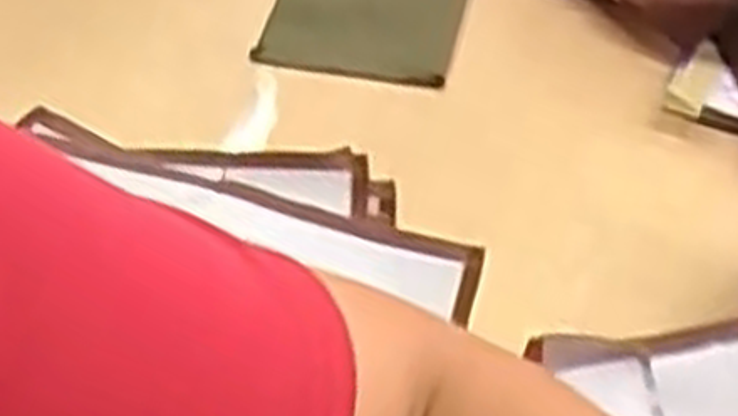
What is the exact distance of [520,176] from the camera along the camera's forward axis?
2.220ft

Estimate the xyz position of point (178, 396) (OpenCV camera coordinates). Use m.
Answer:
(-0.037, 0.037, 0.254)

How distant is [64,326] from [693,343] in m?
0.21

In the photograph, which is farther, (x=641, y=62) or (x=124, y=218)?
(x=641, y=62)

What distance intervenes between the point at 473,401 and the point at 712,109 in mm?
438

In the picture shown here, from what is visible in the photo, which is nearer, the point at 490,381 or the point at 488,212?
the point at 490,381

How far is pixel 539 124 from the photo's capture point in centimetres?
70.4

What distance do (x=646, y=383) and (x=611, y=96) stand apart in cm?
36.0

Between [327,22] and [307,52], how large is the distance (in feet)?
0.09

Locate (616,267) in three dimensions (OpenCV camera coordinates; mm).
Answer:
(120, 29, 633)

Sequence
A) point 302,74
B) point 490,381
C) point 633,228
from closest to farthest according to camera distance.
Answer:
point 490,381
point 633,228
point 302,74

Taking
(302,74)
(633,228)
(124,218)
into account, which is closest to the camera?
(124,218)

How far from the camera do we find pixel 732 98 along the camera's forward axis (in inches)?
27.50

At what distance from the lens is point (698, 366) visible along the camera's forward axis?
14.91 inches

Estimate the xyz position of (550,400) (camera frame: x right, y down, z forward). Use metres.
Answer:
(0.042, 0.044, 0.299)

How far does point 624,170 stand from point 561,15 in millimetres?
141

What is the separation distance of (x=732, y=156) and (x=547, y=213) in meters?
0.10

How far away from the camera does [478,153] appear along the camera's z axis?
68.9 centimetres

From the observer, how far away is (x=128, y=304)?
25.3 centimetres

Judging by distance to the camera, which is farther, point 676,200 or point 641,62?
point 641,62

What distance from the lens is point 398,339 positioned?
310 millimetres

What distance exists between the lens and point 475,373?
304 mm

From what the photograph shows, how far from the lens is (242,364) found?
266 millimetres
